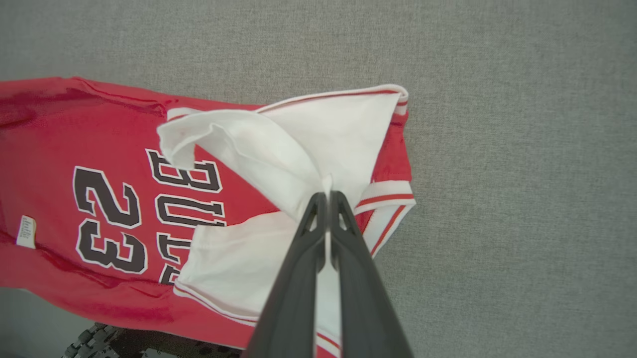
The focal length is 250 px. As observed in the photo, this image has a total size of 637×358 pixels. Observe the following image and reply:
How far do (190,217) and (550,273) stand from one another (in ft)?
0.897

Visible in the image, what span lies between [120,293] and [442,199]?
27.9 centimetres

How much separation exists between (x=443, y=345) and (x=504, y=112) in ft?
0.591

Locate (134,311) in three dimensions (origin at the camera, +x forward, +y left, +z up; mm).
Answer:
(208, 160, -117)

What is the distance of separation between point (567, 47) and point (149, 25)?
32.8cm

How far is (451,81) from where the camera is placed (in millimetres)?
172

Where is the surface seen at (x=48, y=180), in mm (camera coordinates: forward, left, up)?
(226, 263, -3)

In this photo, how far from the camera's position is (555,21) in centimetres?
16.3

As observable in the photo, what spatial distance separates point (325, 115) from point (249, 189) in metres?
0.084

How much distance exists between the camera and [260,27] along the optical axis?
0.191 metres

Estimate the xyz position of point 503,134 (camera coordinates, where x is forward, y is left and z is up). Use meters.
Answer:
(0.167, -0.129, 0.030)

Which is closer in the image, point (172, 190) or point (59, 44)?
point (172, 190)

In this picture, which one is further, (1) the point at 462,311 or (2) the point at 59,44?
(2) the point at 59,44

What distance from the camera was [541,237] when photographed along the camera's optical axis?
6.52 inches

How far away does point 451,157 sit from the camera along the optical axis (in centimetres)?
17.2

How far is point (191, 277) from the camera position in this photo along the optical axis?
0.607 feet

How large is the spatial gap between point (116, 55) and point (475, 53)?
29.7 cm

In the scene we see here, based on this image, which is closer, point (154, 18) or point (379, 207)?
point (379, 207)

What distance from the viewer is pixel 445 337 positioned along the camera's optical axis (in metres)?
0.184

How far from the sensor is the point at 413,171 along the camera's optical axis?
0.176 metres

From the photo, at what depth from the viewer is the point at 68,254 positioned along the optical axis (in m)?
0.229
